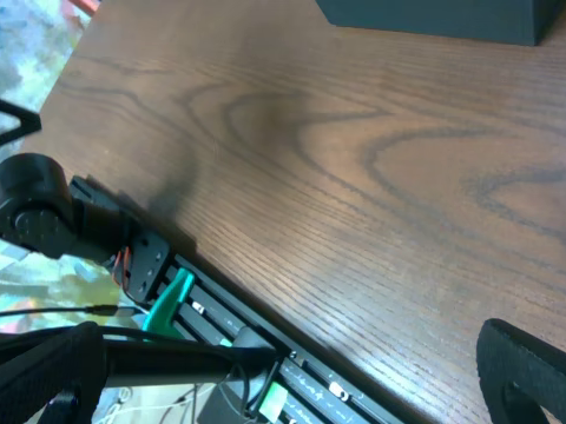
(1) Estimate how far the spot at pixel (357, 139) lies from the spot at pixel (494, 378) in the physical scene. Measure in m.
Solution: roughly 0.282 m
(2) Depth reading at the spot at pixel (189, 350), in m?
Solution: roughly 0.251 m
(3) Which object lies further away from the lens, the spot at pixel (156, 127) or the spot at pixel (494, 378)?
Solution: the spot at pixel (156, 127)
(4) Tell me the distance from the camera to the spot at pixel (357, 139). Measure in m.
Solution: roughly 0.346 m
